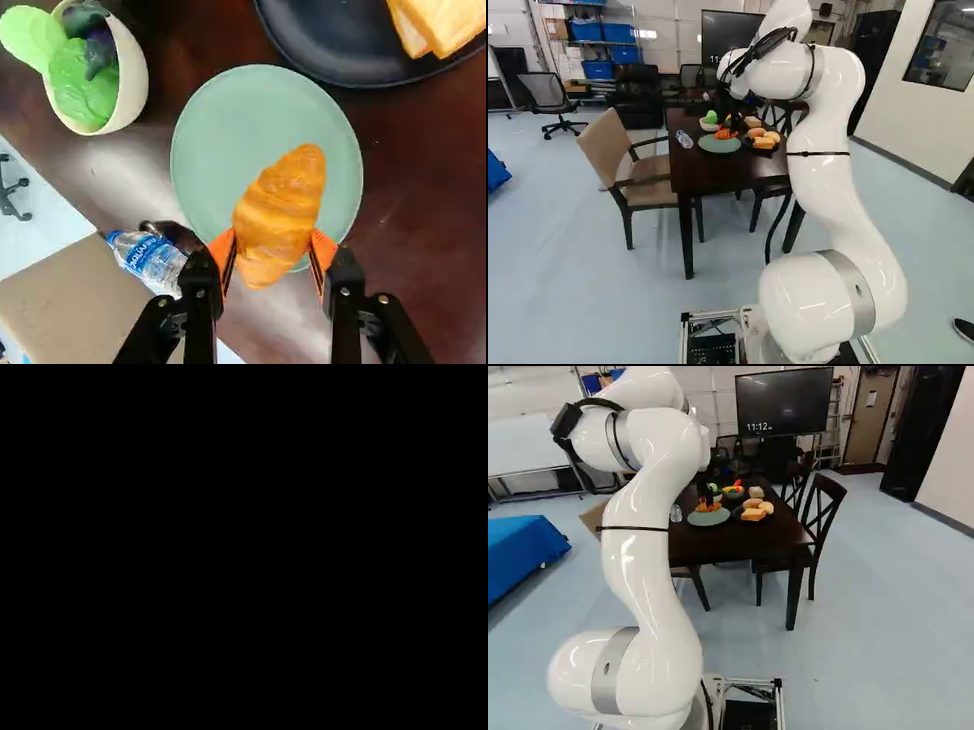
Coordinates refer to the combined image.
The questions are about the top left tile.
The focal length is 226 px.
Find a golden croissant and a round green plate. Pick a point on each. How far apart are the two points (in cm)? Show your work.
Golden croissant: pixel (282, 212), depth ≈ 16.0 cm
Round green plate: pixel (217, 144), depth ≈ 29.9 cm
Difference in the image plane ≈ 11.0 cm
Depth difference = 29.9 - 16.0 = 13.9 cm
Distance = sqrt(difference in the image plane^2 + depth difference^2) = sqrt(11.0^2 + 13.9^2) = 17.7 cm
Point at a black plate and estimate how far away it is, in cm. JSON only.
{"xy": [334, 61], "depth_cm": 22.7}
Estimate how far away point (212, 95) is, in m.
0.28
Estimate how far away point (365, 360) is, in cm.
29.7
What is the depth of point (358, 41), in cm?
22.0
